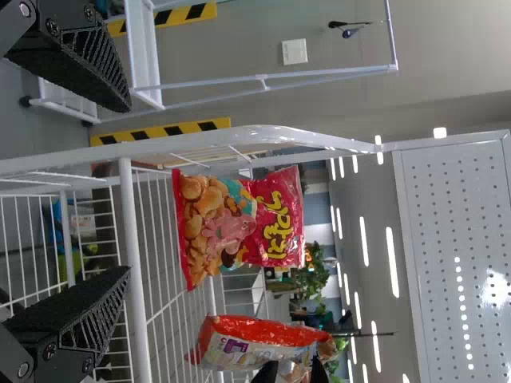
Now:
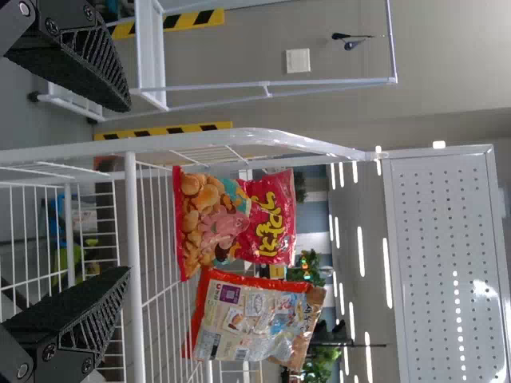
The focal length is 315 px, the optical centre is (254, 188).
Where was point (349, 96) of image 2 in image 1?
[348, 86]
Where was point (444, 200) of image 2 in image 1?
[459, 191]
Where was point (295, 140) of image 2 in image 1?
[302, 135]
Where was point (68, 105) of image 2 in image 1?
[61, 108]
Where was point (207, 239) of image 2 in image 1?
[213, 245]
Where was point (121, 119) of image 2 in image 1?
[116, 120]
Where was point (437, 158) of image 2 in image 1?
[450, 147]
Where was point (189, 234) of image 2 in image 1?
[193, 240]
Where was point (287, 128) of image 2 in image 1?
[289, 123]
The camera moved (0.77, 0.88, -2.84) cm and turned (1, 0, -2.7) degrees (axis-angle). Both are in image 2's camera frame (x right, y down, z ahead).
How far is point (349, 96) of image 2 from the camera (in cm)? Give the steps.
In image 1: (348, 86)
Lens distortion: small
Corrected for the turn = (348, 86) rotated by (-1, 0, 2.7) degrees = (352, 97)
Disparity in x = 352 − 349 = 3 px, too small to triangulate
Depth by eye ≈ 156.0 cm
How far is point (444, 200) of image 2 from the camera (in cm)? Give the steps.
In image 1: (459, 191)
Lens distortion: small
Corrected for the turn = (459, 191) rotated by (-1, 0, 2.7) degrees = (459, 206)
Disparity in x = 459 − 444 = 15 px
Pixels from centre = 459 − 254 = 205 px
Depth = (focal length × move right − pixels from centre × move ahead) / disparity = (315 × 0.77 − 205 × (-2.84)) / 15 = (242.55 − (-582.2)) / 15 = 824.75 / 15 = 55.0 cm
